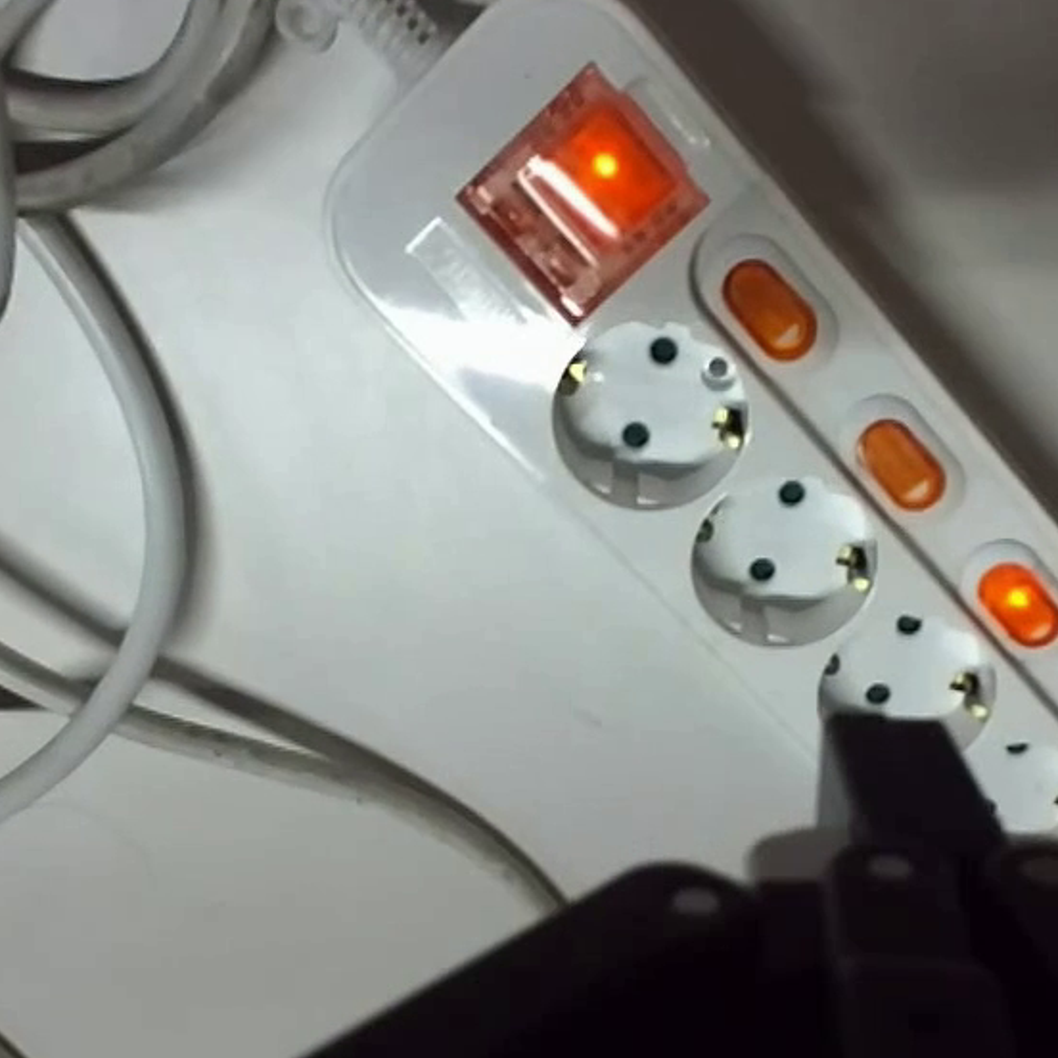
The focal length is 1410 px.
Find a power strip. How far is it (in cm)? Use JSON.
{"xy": [595, 269], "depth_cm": 26.9}
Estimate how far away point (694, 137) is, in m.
0.258
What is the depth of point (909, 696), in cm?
31.8
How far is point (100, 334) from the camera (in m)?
0.308
